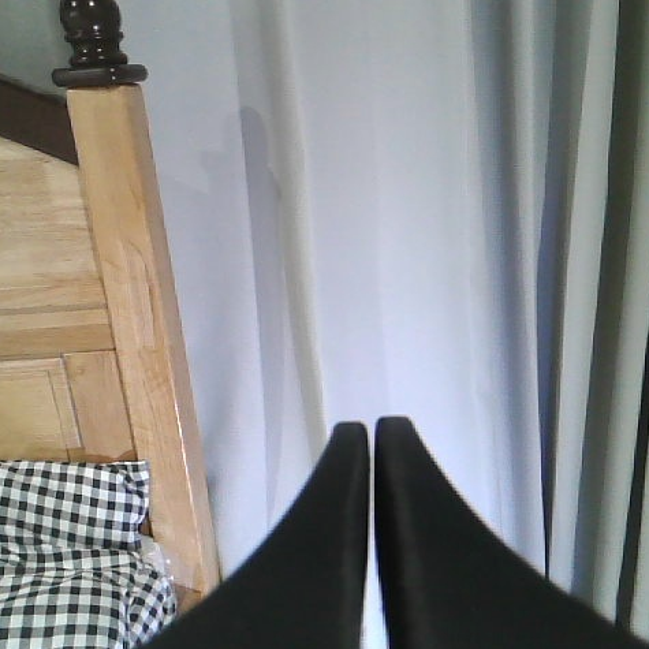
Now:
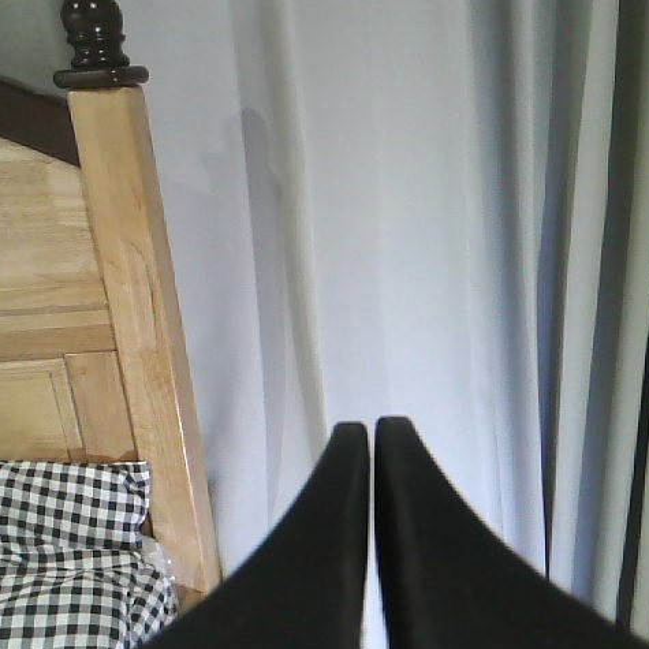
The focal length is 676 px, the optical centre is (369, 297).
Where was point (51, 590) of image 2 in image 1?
[49, 590]
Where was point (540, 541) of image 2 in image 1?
[539, 540]
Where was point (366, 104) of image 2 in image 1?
[366, 103]
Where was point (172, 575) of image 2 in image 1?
[171, 575]
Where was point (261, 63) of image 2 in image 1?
[260, 62]
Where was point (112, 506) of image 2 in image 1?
[111, 505]
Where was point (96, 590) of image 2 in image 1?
[95, 590]
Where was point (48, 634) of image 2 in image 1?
[47, 634]
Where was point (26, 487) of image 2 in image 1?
[25, 486]
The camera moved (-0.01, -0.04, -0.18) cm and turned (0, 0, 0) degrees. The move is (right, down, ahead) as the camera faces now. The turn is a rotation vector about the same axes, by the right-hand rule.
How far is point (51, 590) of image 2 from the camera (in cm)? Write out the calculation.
In image 1: (49, 590)
Lens distortion: small
Corrected for the turn = (49, 590) rotated by (0, 0, 0) degrees = (49, 590)
Disparity in x = 49 - 51 = -2 px, too small to triangulate
Depth by eye ≈ 70.2 cm
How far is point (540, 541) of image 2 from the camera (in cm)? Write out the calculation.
In image 1: (539, 540)
Lens distortion: small
Corrected for the turn = (539, 540) rotated by (0, 0, 0) degrees = (539, 540)
Disparity in x = 539 - 540 = -1 px, too small to triangulate
Depth by eye ≈ 110.5 cm
